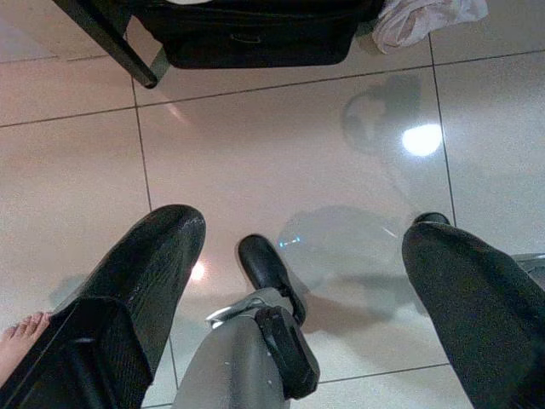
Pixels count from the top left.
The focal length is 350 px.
- distance camera the surface at column 221, row 89
[A] 61 in [B] 94 in [C] 26 in [D] 39 in
- C
- Between the surface at column 482, row 44 and the surface at column 230, row 120, what's the distance?
[A] 5 in [B] 10 in [C] 3 in [D] 20 in
- D
- So how far away from us is the surface at column 482, row 44 in this picture?
[A] 37 in [B] 25 in [C] 17 in [D] 56 in
- B
- Quick one: depth of the surface at column 286, row 198?
[A] 38 in [B] 26 in
- B
- Find the depth of the surface at column 433, row 105.
[A] 26 in [B] 45 in
- A
- If I drew a straight line from the surface at column 324, row 309 to the surface at column 286, row 198, how long would it be?
[A] 5 in [B] 15 in [C] 9 in [D] 3 in
- C
- Please compute the straight-line distance between the surface at column 221, row 89 and the surface at column 433, row 105.
[A] 8 in [B] 16 in
- B
